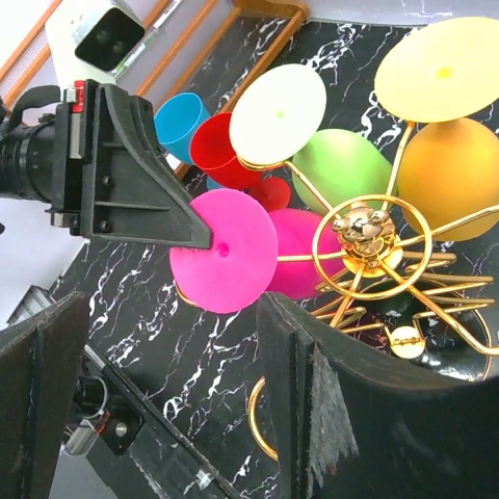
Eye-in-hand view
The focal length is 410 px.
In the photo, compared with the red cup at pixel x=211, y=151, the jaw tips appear lower.
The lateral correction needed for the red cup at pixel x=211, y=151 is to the right.
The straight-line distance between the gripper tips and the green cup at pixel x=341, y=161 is 20.3cm.
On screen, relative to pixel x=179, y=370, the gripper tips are higher.
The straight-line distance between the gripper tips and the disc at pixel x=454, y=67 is 21.2cm.
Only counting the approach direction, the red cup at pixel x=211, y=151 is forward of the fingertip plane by 37.8cm.
